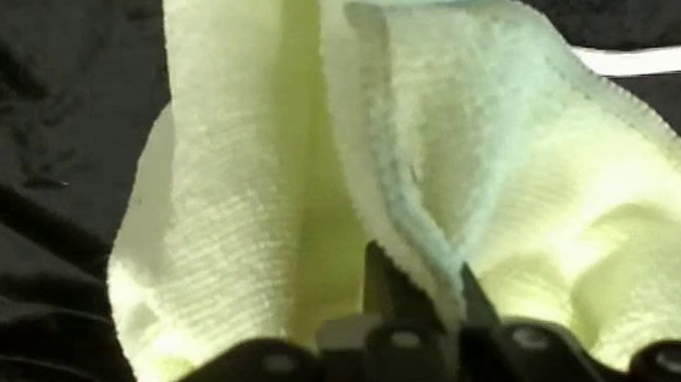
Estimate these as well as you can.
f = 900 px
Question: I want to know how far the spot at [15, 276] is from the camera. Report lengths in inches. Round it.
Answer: Approx. 23 in.

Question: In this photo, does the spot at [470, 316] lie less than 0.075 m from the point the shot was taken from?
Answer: No.

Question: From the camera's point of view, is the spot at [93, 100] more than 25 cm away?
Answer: Yes.

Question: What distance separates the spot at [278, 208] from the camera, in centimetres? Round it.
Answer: Approx. 17 cm.

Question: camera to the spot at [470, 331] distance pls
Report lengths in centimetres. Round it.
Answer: Approx. 14 cm.

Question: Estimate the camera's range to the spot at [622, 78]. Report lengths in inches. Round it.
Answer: Approx. 21 in.

